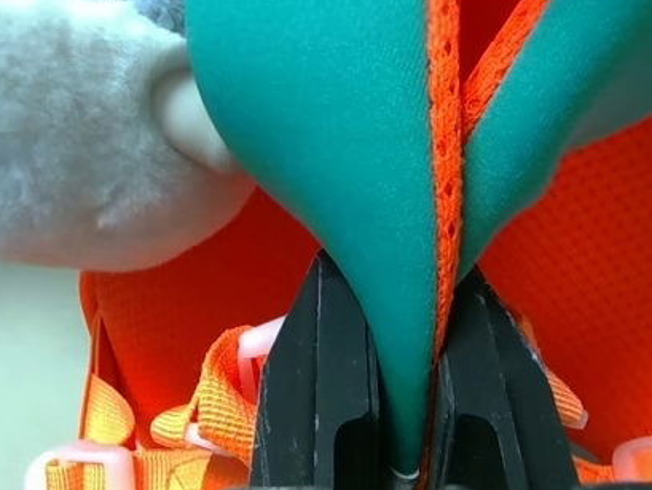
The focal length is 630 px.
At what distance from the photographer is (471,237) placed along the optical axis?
0.295ft

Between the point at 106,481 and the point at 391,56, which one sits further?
the point at 106,481

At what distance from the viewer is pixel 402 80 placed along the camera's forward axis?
0.265ft

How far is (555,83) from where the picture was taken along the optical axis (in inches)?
3.14

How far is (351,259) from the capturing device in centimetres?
9.2

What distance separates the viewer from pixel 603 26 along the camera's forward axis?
76 millimetres

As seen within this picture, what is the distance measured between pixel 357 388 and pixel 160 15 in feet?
0.25

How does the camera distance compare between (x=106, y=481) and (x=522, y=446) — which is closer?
(x=522, y=446)

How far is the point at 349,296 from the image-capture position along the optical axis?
0.326ft

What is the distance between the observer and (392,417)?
9.4 centimetres

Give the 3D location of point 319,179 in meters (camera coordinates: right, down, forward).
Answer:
(-0.001, -0.009, 0.089)

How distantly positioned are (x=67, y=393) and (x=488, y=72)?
0.26 m

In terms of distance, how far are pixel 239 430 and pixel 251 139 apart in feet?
0.21

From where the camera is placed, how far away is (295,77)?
0.08 meters

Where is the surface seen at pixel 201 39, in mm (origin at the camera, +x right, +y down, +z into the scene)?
(-18, -29, 88)

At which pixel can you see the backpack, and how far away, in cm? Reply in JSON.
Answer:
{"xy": [313, 43], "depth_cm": 8.2}

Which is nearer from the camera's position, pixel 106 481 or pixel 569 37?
pixel 569 37
